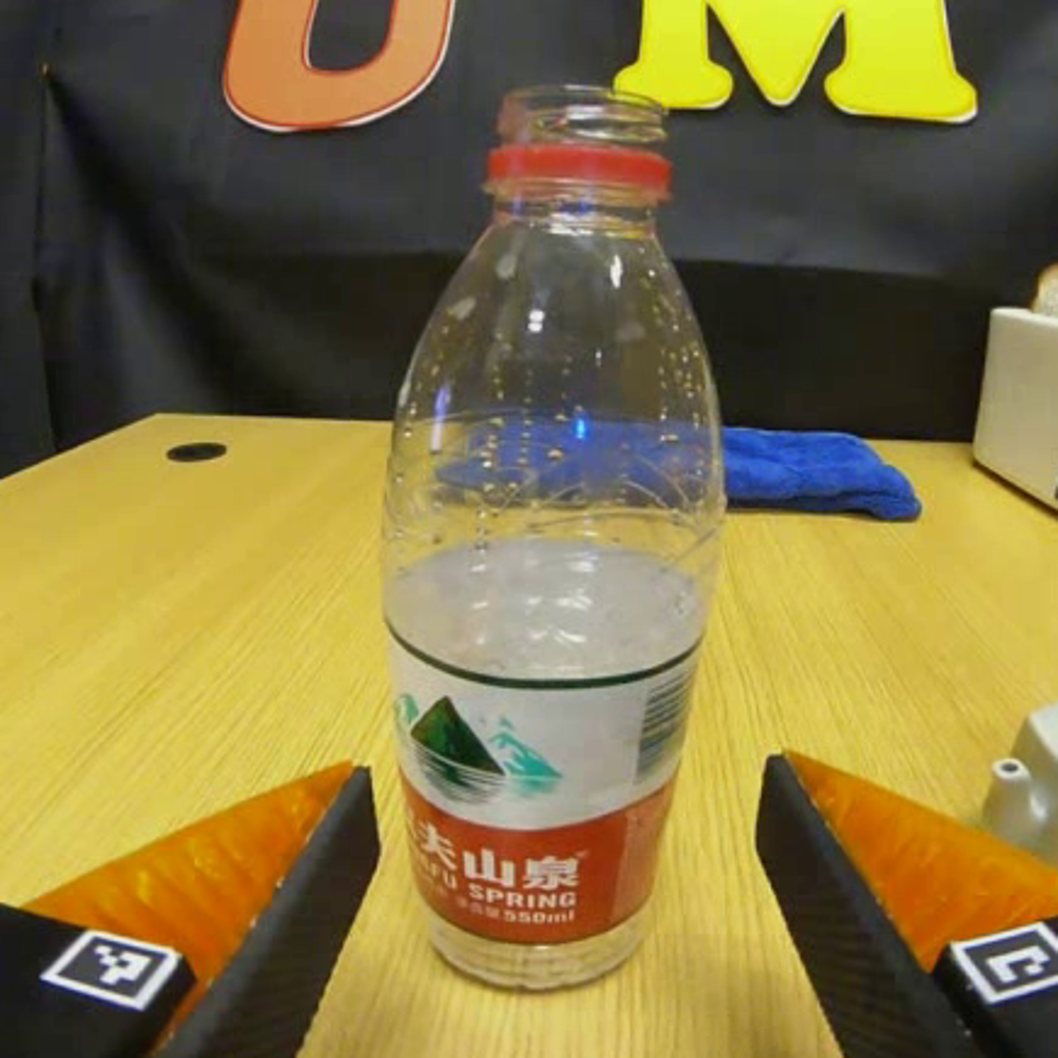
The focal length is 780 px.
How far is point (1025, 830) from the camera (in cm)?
16.3
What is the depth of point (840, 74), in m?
0.580
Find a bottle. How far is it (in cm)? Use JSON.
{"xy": [555, 431], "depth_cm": 10.9}
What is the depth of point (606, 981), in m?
0.155
